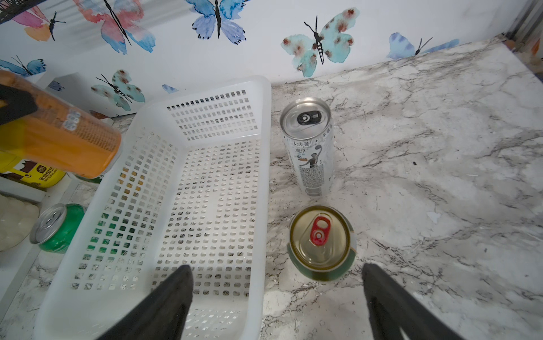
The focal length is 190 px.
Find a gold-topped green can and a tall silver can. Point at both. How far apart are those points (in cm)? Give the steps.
Gold-topped green can: pixel (321, 242), depth ≈ 16.5 cm
Tall silver can: pixel (308, 147), depth ≈ 19.2 cm
Difference in the image plane ≈ 8.0 cm
Depth difference = 19.2 − 16.5 = 2.7 cm
Straight-line distance = √(difference in the image plane² + depth difference²) = √(8.0² + 2.7²) = 8.4 cm
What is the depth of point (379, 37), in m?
0.381
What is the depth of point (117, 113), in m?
0.591
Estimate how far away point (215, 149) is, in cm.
40.1
